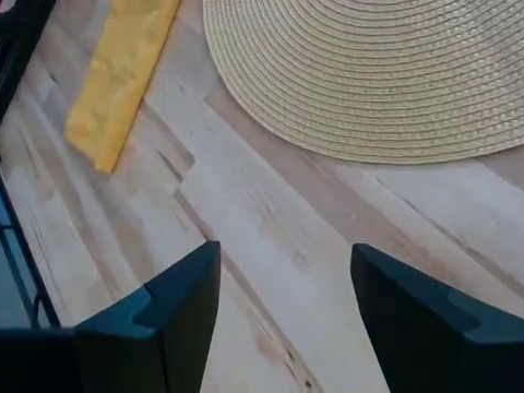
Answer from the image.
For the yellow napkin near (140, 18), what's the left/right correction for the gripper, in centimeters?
13.4 left

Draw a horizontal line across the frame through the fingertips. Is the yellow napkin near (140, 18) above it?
yes

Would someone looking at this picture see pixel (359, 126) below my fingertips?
no

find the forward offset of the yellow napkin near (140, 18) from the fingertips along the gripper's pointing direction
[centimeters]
32.3

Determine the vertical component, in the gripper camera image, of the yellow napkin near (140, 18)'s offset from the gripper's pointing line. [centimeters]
10.3 up

